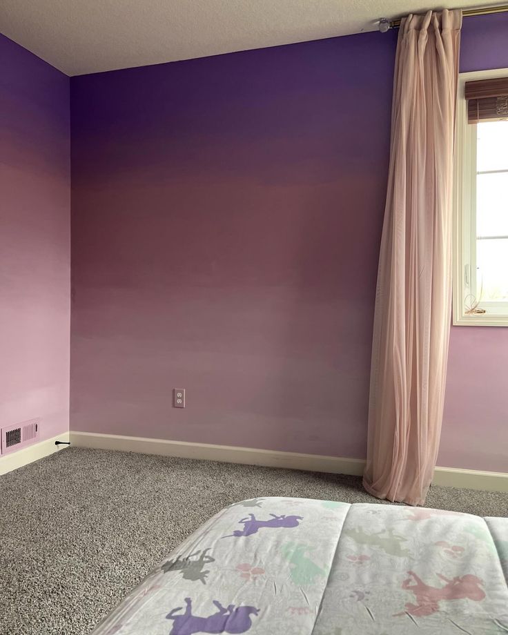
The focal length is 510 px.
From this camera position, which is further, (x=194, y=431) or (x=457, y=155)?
(x=194, y=431)

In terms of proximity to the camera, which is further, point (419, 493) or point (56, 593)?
point (419, 493)

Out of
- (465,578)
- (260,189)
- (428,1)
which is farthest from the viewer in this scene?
(260,189)

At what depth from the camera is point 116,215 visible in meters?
3.33

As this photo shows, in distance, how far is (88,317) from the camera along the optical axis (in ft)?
11.2

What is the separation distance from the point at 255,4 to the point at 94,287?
193 cm

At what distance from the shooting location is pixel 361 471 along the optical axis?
9.43 feet

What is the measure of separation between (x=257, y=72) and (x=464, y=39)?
1.13 m

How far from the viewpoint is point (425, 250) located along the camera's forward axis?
2.53 meters

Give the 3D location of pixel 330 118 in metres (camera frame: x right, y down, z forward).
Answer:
(0.43, -1.13, 2.90)

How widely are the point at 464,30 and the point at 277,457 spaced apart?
2524 millimetres

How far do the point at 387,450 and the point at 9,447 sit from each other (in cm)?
212

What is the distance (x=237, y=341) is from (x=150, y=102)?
1.62 meters

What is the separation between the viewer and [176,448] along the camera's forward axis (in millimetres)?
3219

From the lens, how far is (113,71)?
331cm

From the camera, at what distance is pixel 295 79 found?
296 centimetres

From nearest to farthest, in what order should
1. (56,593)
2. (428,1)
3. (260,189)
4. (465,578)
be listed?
(465,578) → (56,593) → (428,1) → (260,189)

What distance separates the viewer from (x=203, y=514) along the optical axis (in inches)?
91.7

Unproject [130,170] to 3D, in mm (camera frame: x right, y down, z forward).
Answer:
(-800, -951, 3291)

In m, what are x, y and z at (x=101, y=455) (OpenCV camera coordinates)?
(-0.97, 0.87, 3.22)

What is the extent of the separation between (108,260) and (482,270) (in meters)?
2.27

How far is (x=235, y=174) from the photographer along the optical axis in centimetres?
309

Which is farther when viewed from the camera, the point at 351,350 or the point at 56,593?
the point at 351,350
